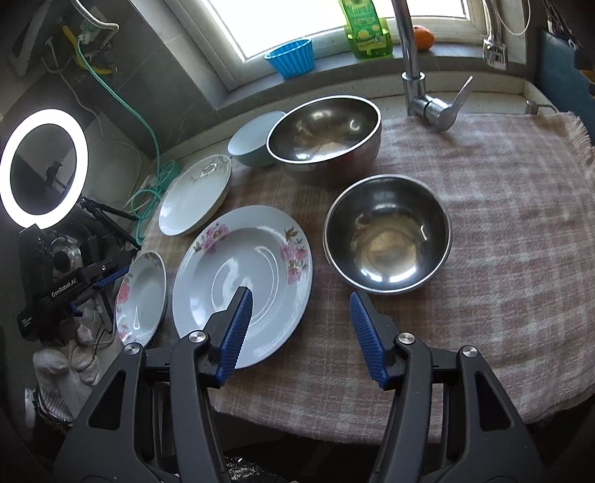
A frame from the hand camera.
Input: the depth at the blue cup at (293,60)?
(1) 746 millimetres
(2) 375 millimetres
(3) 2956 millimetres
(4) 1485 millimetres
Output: (2)
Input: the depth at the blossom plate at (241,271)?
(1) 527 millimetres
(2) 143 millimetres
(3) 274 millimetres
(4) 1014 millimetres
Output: (3)
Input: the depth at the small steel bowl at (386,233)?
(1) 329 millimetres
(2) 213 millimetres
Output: (2)
